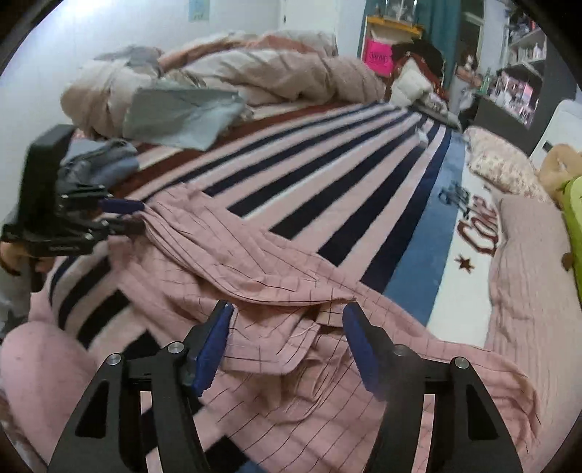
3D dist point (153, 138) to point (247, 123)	251 mm
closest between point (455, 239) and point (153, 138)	point (455, 239)
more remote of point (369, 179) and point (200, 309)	point (369, 179)
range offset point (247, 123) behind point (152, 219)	301 mm
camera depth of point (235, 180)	352 mm
